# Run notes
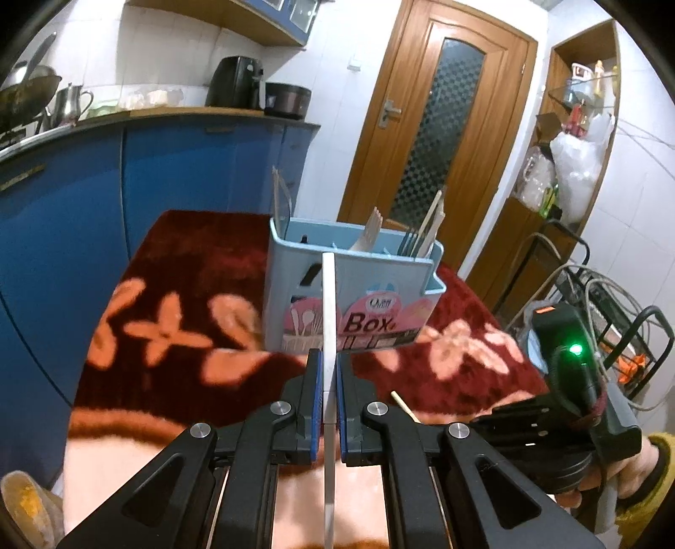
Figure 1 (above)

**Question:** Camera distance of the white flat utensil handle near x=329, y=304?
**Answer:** 12.8 cm

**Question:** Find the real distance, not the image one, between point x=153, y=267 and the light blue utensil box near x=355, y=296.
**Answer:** 26.3 cm

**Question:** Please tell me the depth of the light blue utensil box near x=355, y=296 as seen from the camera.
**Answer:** 22.3 cm

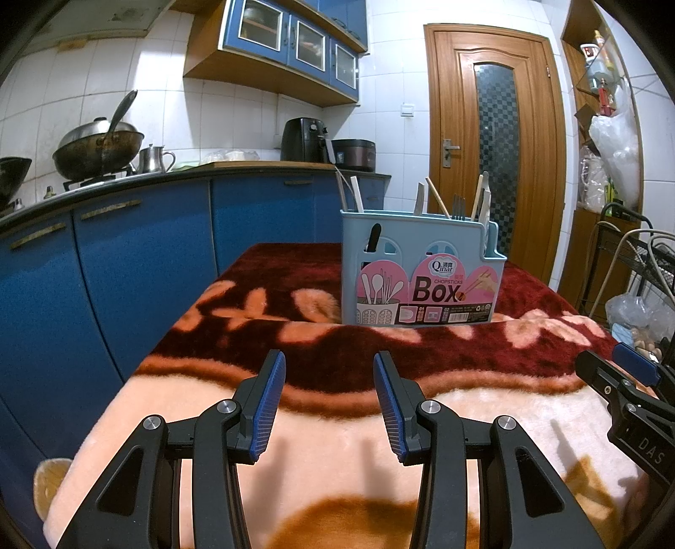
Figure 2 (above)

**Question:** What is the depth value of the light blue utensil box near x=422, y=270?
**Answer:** 24.1 cm

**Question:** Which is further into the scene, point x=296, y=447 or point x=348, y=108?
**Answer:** point x=348, y=108

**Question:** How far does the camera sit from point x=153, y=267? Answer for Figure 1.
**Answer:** 28.3 cm

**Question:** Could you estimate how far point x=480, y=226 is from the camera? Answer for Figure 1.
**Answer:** 138.6 cm

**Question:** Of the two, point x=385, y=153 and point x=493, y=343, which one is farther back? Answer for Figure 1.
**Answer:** point x=385, y=153

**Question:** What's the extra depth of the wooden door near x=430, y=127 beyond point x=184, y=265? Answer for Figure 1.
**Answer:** 89.3 cm

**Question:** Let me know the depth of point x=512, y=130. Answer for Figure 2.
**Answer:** 101.9 cm

